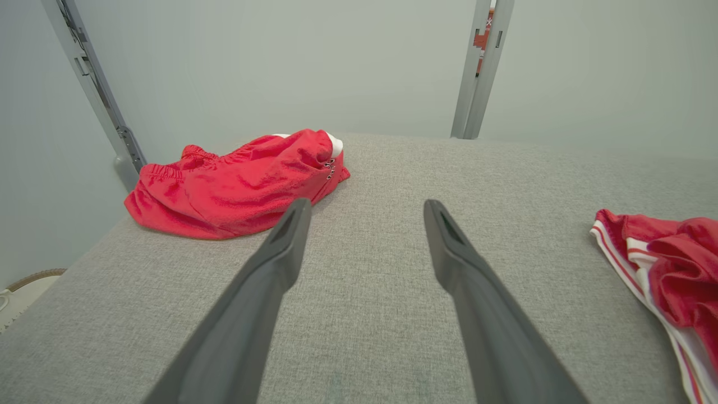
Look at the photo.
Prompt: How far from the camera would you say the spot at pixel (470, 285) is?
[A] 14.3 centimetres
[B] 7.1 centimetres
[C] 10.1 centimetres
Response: B

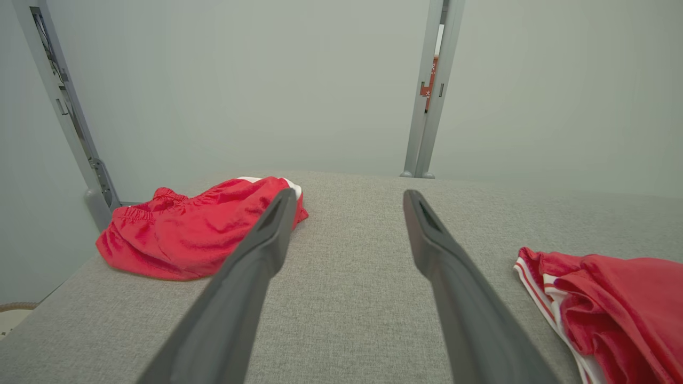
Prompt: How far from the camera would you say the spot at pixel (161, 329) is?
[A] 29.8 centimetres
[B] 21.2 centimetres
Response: B

